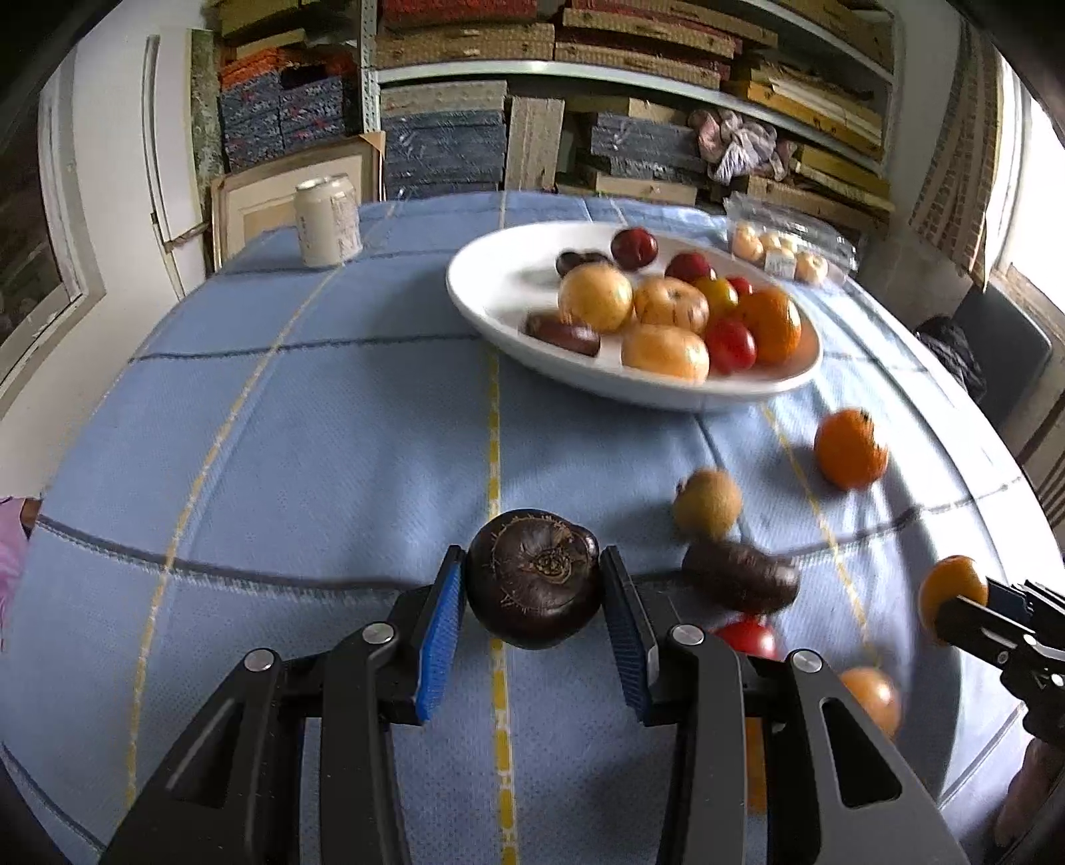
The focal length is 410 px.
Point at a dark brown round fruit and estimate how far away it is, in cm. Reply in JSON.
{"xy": [534, 583], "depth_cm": 10.2}
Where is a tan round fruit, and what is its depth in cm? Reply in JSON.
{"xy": [597, 293], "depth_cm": 22.0}
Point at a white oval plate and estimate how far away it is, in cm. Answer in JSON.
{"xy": [500, 277], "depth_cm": 27.9}
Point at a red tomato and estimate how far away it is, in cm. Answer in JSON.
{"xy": [730, 343], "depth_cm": 20.5}
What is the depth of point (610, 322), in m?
0.227
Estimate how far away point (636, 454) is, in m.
0.186
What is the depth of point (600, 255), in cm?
28.6
